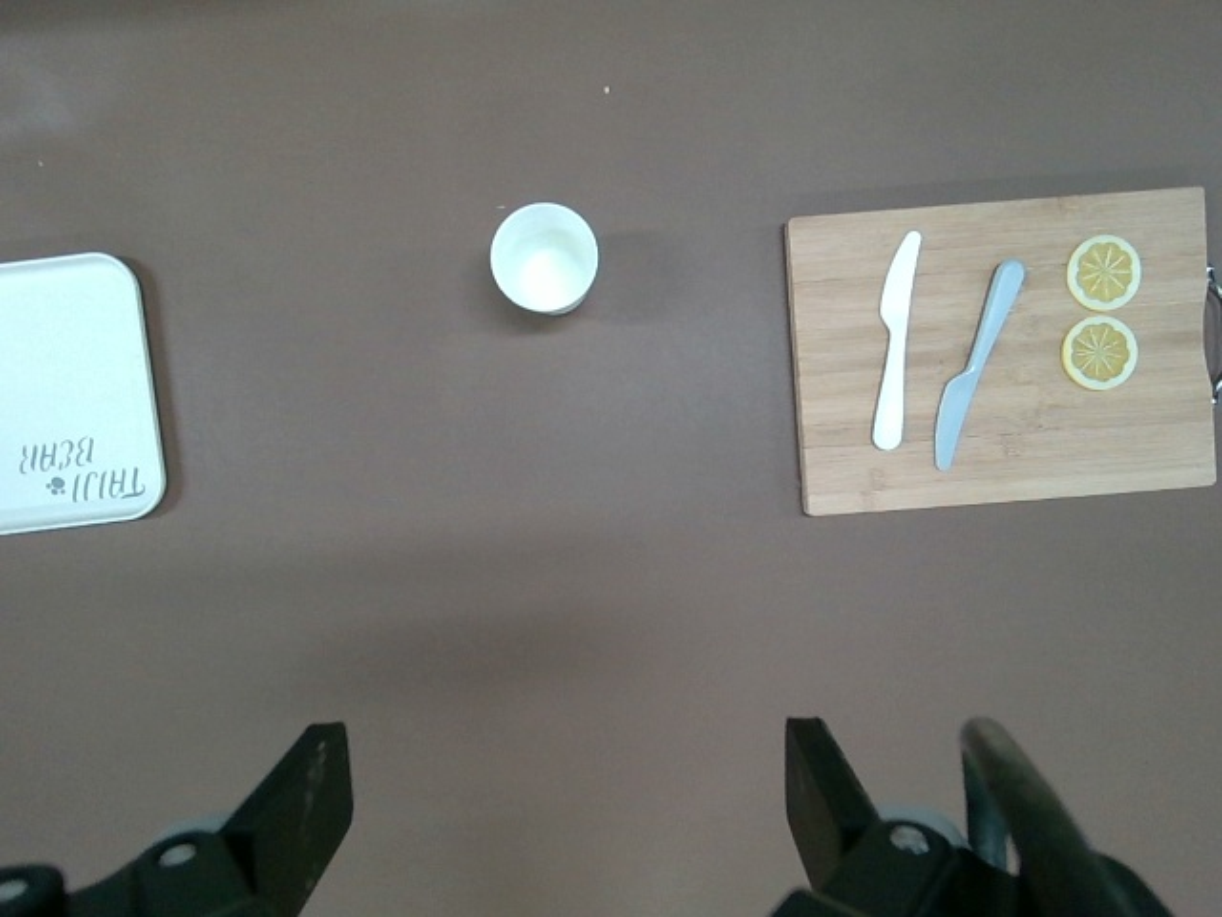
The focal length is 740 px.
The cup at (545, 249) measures 75 mm across.
